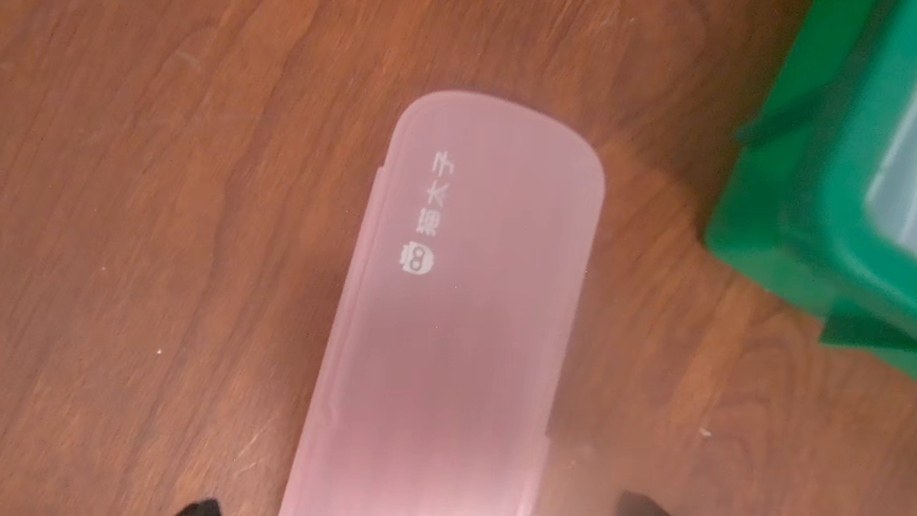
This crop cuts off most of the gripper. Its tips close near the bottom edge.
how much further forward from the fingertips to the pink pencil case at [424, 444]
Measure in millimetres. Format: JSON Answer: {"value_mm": 35}
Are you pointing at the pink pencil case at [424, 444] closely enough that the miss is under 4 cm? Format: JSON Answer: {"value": true}
